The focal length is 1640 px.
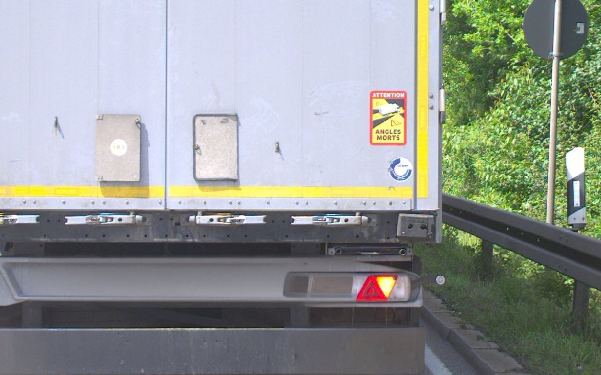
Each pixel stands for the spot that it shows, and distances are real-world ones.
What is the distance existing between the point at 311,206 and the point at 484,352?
11.1ft

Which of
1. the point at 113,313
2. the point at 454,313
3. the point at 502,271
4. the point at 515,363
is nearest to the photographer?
the point at 113,313

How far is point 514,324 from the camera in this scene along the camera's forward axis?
11503mm

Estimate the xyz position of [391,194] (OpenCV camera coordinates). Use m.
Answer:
(0.42, 0.03, 7.51)

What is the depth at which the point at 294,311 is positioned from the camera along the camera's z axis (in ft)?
27.6

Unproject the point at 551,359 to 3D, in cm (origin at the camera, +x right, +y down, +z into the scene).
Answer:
(153, 105, 1006)

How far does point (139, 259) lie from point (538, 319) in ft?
9.33

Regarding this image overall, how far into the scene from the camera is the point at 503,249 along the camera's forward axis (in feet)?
49.1

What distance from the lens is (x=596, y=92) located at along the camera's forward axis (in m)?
21.5

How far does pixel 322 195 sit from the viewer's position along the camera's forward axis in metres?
7.48

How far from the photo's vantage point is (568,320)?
455 inches

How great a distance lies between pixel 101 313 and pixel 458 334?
400cm

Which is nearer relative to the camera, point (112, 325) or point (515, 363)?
point (112, 325)

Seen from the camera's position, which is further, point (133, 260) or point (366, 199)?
point (133, 260)

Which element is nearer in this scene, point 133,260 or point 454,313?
point 133,260

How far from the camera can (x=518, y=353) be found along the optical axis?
10370 millimetres

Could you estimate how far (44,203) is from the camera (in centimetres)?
743

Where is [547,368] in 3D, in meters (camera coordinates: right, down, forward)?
(1.44, 1.05, 9.58)

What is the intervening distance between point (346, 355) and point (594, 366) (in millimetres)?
2614

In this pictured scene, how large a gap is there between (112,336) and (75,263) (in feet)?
2.22

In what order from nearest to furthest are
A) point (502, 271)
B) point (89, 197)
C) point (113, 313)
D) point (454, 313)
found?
point (89, 197)
point (113, 313)
point (454, 313)
point (502, 271)

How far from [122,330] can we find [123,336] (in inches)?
1.5

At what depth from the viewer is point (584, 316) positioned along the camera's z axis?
40.8 feet
